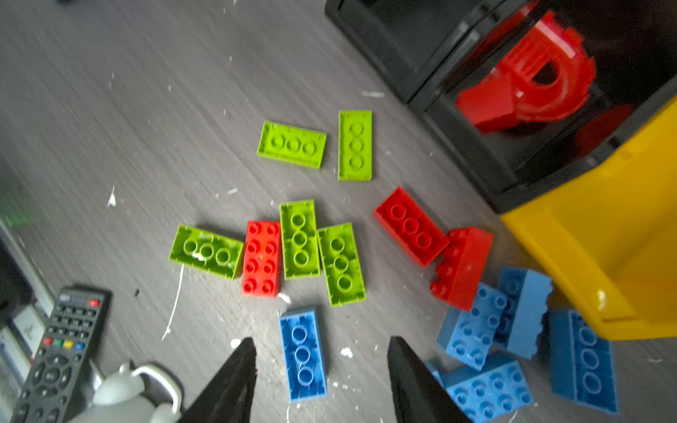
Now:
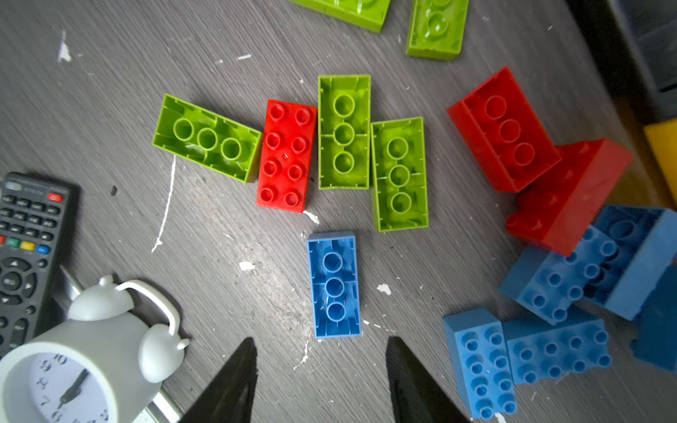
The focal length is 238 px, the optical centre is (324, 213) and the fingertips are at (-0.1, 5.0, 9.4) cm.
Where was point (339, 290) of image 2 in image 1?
[306, 357]
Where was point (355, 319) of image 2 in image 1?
[322, 381]
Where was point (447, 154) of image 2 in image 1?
[379, 242]
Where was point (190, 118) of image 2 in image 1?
[195, 238]
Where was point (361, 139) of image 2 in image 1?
[311, 241]
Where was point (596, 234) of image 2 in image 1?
[489, 292]
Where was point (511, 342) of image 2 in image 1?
[450, 388]
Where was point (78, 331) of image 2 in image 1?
[99, 416]
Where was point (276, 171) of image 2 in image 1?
[254, 268]
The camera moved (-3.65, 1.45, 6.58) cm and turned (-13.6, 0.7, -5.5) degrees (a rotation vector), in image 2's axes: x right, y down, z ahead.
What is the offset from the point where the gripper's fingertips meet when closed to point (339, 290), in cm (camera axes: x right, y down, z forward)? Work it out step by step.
In image 1: (306, 357)
Lens distortion: small
Without the rotation = (306, 357) rotated by (13.6, -0.7, 5.5) degrees = (295, 286)
Parallax in x = 295 - 339 = -44 px
Pixels from centre = 295 - 324 = -29 px
Depth = (focal length * move right - pixels from centre * move ahead) / parallax = (238 * (-3.65) - (-29) * 6.58) / (-44) = (-868.7 - (-190.82)) / (-44) = -677.88 / (-44) = 15.4 cm
Right of the camera ≈ 1.0 cm
Down from the camera ≈ 4.6 cm
From the fingertips = (right, down, depth) - fingertips = (1.0, 4.6, 15.4) - (-0.1, 5.0, 9.4) = (1.1, -0.4, 6.0) cm
Between the fingers? no
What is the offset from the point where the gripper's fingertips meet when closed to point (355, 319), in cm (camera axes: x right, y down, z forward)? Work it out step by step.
In image 1: (322, 381)
Lens distortion: small
Without the rotation = (322, 381) rotated by (13.6, -0.7, 5.5) degrees = (308, 307)
Parallax in x = 308 - 355 = -47 px
Pixels from centre = 308 - 324 = -16 px
Depth = (focal length * move right - pixels from centre * move ahead) / parallax = (238 * (-3.65) - (-16) * 6.58) / (-47) = (-868.7 - (-105.28)) / (-47) = -763.42 / (-47) = 16.2 cm
Right of the camera ≈ 2.2 cm
Down from the camera ≈ 6.8 cm
From the fingertips = (right, down, depth) - fingertips = (2.2, 6.8, 16.2) - (-0.1, 5.0, 9.4) = (2.3, 1.8, 6.8) cm
Between the fingers? no
